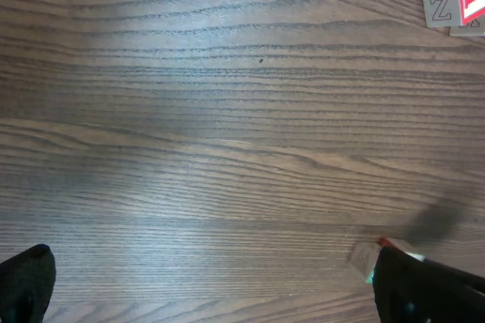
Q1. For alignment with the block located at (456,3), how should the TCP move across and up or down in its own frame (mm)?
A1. 187 millimetres to the right, 75 millimetres up

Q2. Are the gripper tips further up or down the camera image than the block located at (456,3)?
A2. down

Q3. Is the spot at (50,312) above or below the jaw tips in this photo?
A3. below

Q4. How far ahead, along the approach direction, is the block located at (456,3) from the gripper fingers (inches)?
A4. 7.3 inches

